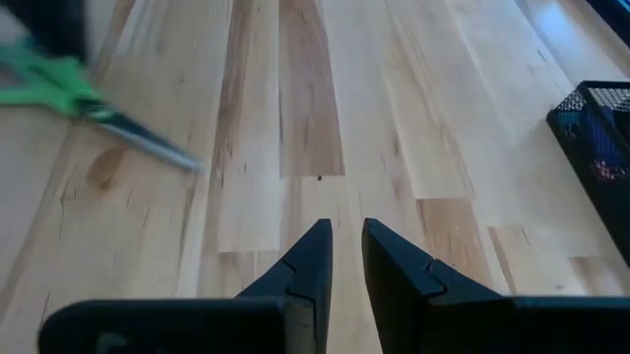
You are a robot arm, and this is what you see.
Operator: What distance separates the spot at (389,256) from the spot at (142,267), in metres? A rough figure will do.
Robot: 0.15 metres
Operator: how far is the spot at (256,265) from the spot at (401,139) in real life
(in metres) A rough figure will do.
Robot: 0.13 metres
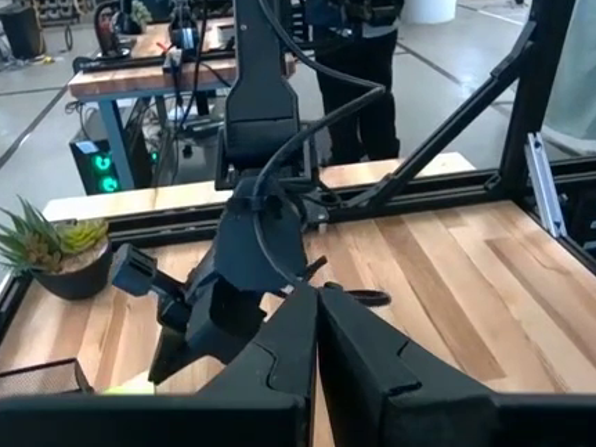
Operator: What distance separates the spot at (126,71) from the spot at (437,76), in metres? A rough figure will do.
Robot: 2.89 metres
Operator: how far is the spot at (24,75) from the spot at (115,177) in real life
(in metres) A rough figure will do.
Robot: 3.91 metres
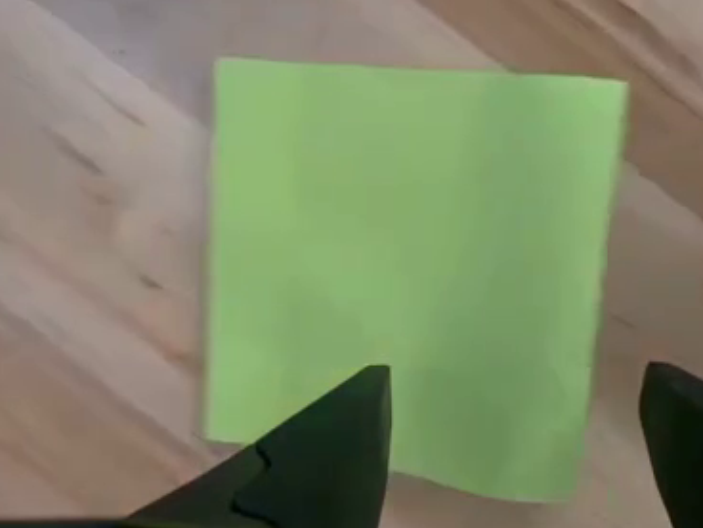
Operator: What distance separates the spot at (65,391) from the spot at (386,66), in metres? A rough figure will do.
Robot: 0.10 metres
Operator: how far is the spot at (463,448) from the spot at (331,18) in real life
(in metres) A rough figure will do.
Robot: 0.09 metres
